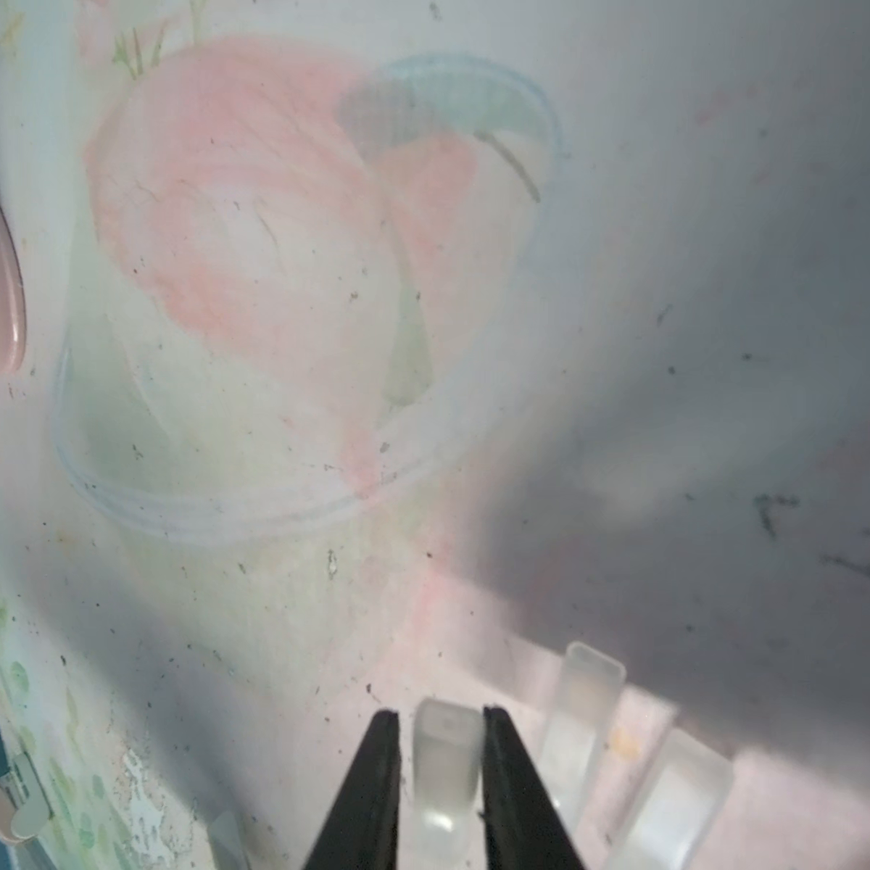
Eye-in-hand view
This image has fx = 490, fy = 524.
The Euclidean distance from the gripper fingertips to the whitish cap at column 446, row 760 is 1 cm.
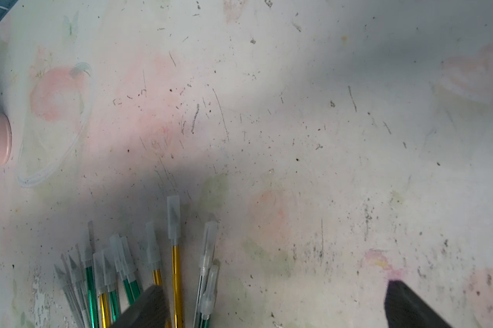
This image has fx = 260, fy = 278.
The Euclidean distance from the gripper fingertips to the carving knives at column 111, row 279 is 32 cm.
